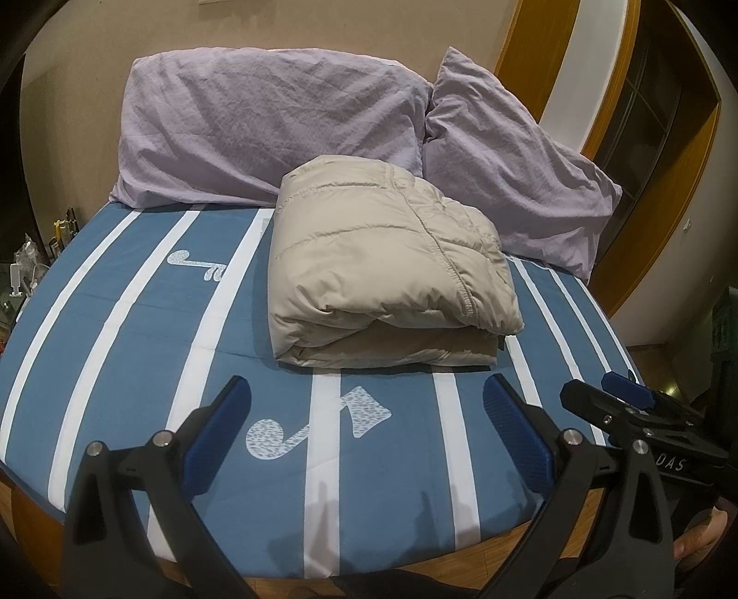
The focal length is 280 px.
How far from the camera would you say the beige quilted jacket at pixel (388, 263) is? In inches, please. Around 10.0 inches.
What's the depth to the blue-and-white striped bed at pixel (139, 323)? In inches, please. Around 9.5 inches.
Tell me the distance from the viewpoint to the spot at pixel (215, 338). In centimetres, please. Around 26.7 centimetres.
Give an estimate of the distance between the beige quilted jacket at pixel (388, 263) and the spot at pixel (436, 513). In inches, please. Around 9.2 inches.
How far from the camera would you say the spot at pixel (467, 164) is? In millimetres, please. Around 457 millimetres.
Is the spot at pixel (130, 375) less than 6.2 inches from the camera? No.
